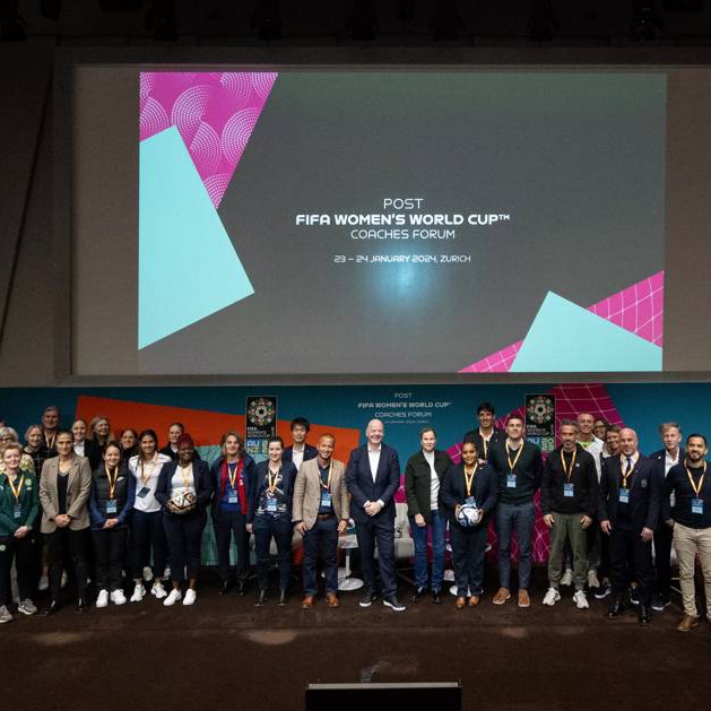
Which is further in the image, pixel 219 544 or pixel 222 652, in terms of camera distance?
pixel 219 544

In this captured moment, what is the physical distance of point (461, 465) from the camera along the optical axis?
559 centimetres

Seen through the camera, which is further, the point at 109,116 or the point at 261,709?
the point at 109,116

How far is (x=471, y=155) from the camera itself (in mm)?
5611

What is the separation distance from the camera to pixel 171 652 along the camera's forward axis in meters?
4.70

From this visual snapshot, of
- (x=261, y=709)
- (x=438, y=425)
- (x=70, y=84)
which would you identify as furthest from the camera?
(x=438, y=425)

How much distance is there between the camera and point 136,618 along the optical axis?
17.3 feet

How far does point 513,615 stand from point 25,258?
5.34 metres

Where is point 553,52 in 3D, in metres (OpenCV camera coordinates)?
(1.58, -2.41, 5.52)

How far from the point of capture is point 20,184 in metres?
6.50

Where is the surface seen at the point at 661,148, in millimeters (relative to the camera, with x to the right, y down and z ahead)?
(2473, -1671, 5626)

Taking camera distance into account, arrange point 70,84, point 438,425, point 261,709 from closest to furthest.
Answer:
point 261,709 < point 70,84 < point 438,425

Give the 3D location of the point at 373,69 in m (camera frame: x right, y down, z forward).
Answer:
(0.15, -2.31, 5.57)

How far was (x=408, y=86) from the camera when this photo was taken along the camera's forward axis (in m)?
5.60

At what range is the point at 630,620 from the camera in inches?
207

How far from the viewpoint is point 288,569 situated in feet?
18.5

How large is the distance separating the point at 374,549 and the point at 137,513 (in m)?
1.99

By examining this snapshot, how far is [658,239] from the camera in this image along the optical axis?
5.66 meters

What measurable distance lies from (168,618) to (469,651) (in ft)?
7.38

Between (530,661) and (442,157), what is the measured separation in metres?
3.76

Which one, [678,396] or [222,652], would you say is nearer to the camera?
[222,652]

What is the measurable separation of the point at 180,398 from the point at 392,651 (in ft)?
9.81

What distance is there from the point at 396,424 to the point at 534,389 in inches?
51.8
